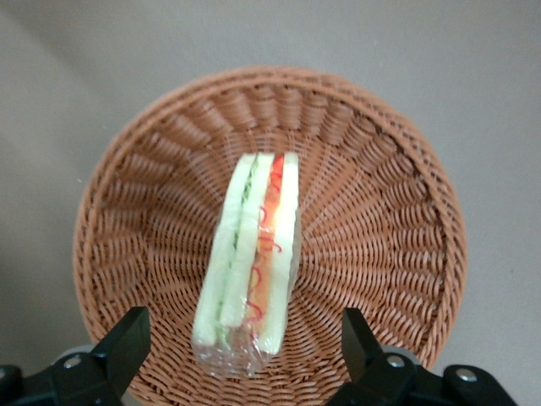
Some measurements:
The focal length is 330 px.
[request] What distance separates the sandwich at <251, 258> from the camera in cm? Return JSON.
[reply] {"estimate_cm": 19.5}
[request] Find the distance between the sandwich at <251, 258> and the basket at <385, 212>. Report lengths in cm. Return JSON.
[reply] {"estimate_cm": 14.3}
[request] I wonder if point <36, 279> is further away from the camera than point <283, 85>. Return JSON.
[reply] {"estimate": true}
[request] Estimate the camera's range to point <143, 335>. Report lengths in cm. Return JSON.
[reply] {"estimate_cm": 14.1}
[request] Estimate depth: the basket at <385, 212>. Report lengths in cm. Return JSON.
[reply] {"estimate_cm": 28.3}
[request] Find the depth of point <310, 159>. Report lengths in cm. Return JSON.
[reply] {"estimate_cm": 27.7}
[request] Point <373, 159> is how far from the camera in cm? Return JSON.
[reply] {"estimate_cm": 26.3}
[request] Is point <485, 161> less than 48 centimetres out from the lens? Return JSON.
[reply] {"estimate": true}
